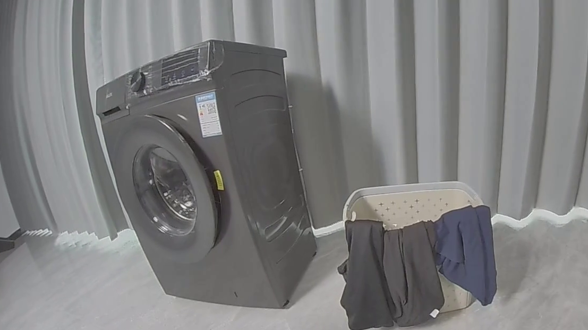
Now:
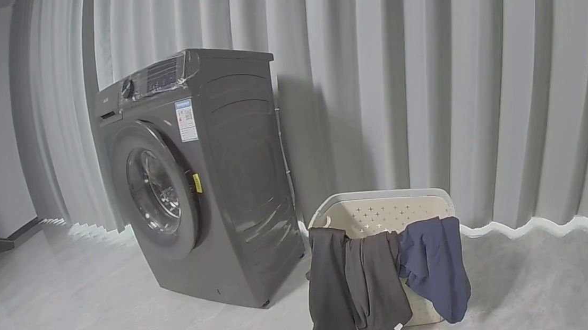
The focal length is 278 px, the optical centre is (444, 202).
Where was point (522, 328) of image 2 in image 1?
[542, 308]
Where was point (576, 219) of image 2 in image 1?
[574, 210]
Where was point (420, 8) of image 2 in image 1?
[432, 10]
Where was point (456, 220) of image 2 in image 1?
[487, 209]
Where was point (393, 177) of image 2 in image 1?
[403, 174]
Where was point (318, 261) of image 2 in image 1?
[357, 253]
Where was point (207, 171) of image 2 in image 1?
[230, 167]
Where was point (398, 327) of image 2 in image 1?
[435, 313]
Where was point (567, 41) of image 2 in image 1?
[566, 44]
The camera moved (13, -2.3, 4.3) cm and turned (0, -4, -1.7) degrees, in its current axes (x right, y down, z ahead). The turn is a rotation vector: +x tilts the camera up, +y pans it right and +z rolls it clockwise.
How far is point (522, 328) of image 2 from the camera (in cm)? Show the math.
In image 1: (542, 308)
Lens distortion: too large to triangulate
Depth by eye ~ 76.9 cm
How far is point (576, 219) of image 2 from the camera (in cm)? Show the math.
In image 1: (574, 210)
Lens distortion: too large to triangulate
Depth by eye ~ 131.0 cm
